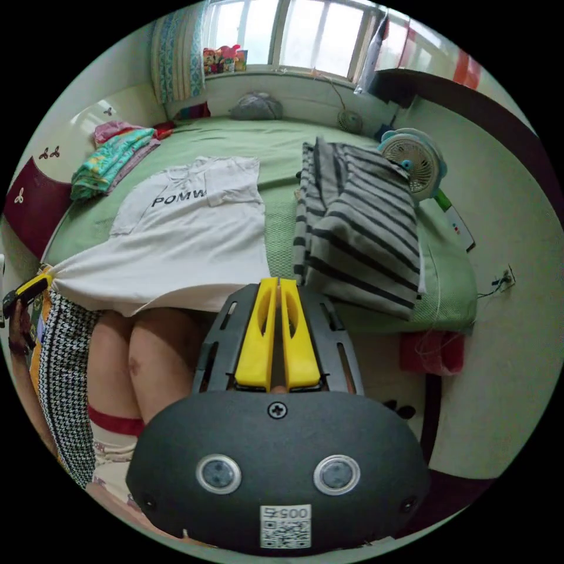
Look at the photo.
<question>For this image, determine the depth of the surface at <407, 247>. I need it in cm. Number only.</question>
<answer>22.0</answer>
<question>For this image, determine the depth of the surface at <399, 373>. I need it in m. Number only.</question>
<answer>0.631</answer>
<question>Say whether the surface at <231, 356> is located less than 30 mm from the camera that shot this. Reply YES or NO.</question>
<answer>NO</answer>
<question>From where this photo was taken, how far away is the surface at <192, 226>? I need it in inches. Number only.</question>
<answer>13.4</answer>
